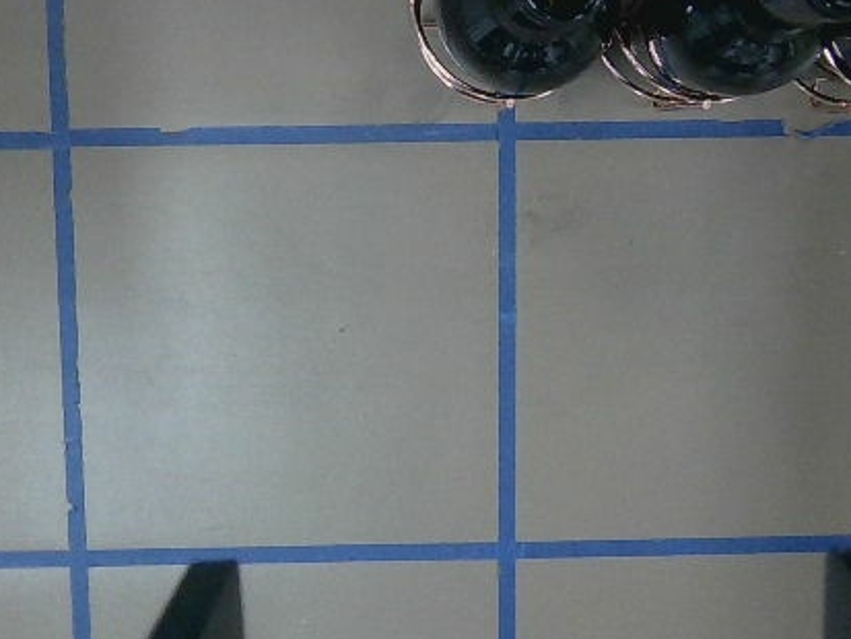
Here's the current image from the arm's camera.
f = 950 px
Q: What lateral and vertical jog brings the TCP onto the line toward the wine bottles at pixel (491, 13)?
A) left 0.000 metres / down 0.116 metres
B) left 0.000 metres / up 0.116 metres
A: B) left 0.000 metres / up 0.116 metres
Q: How far ahead along the tool axis is the wine bottles at pixel (491, 13) from the TCP?
A) 0.188 metres
B) 0.110 metres
A: A) 0.188 metres
